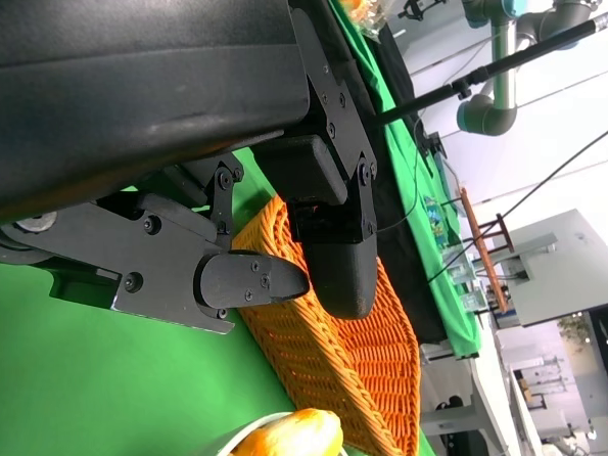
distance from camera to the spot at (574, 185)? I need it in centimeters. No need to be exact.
~170 cm
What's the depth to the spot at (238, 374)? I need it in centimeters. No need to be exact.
~33 cm
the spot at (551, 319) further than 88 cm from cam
yes
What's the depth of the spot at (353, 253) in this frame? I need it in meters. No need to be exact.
~0.13 m
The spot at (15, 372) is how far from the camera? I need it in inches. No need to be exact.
~8 in
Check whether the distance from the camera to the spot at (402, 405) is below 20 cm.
no
